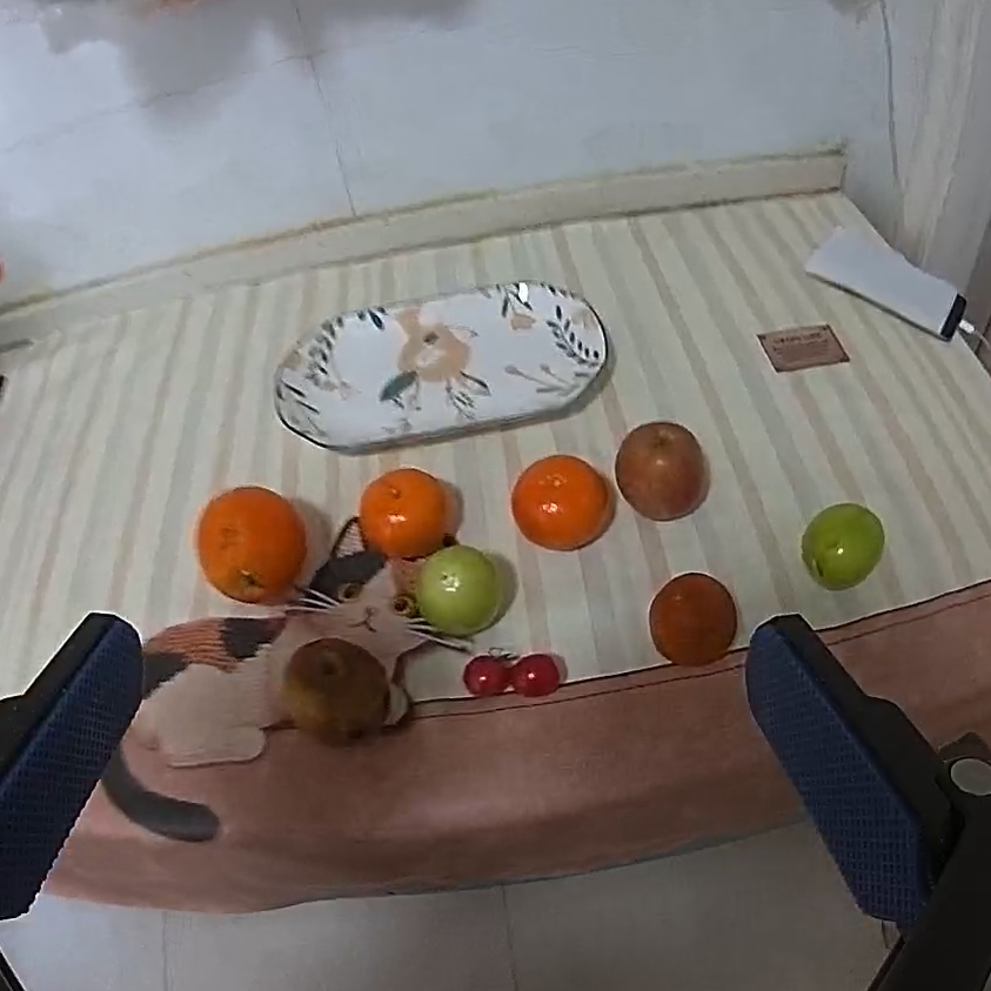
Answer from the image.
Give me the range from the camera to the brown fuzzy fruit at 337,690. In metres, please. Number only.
0.392
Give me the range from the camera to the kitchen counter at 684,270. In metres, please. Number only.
0.669
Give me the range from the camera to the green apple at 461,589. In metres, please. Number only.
0.428
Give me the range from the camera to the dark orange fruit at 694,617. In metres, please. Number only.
0.395
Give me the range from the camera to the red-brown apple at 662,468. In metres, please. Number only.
0.458
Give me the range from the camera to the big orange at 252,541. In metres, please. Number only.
0.457
